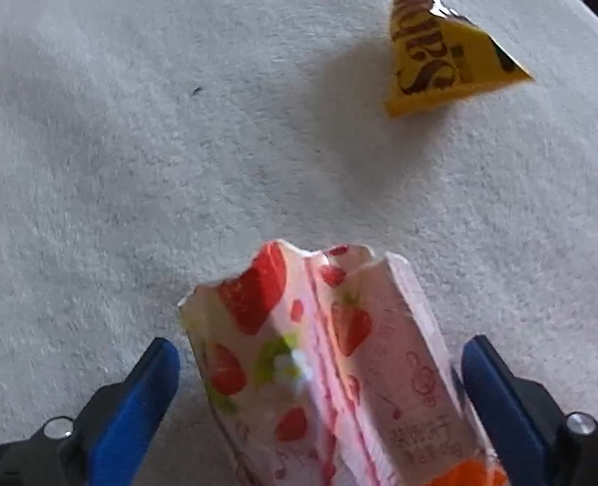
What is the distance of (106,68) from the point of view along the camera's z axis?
0.148 meters

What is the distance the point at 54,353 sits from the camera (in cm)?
11.4

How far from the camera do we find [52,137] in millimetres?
137

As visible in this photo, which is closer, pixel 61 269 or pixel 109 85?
pixel 61 269

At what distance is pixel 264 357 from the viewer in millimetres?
87

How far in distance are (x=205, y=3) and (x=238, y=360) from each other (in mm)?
157

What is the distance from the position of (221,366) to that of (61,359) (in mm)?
63

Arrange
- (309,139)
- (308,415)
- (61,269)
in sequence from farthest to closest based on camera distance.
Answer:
(309,139)
(61,269)
(308,415)

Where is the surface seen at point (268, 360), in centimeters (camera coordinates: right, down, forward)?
(-0.7, 2.5, 8.6)

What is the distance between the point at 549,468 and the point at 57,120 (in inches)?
7.47

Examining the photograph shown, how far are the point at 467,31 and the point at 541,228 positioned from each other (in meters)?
0.080

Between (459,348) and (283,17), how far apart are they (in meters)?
0.150

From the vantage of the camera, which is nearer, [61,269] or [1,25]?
[61,269]

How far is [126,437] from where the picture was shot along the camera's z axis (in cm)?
8.0

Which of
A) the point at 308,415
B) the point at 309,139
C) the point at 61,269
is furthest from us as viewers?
the point at 309,139

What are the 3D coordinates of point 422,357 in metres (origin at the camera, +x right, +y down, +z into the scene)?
(0.029, 0.027, 0.092)

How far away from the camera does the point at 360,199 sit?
137mm

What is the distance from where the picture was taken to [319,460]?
7.9 centimetres

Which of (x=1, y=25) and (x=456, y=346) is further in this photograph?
(x=1, y=25)

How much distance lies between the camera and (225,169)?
0.137 m

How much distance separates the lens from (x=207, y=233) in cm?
13.0

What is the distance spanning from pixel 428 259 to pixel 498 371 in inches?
2.02

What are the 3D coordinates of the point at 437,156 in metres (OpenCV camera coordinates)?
(0.051, -0.032, 0.144)
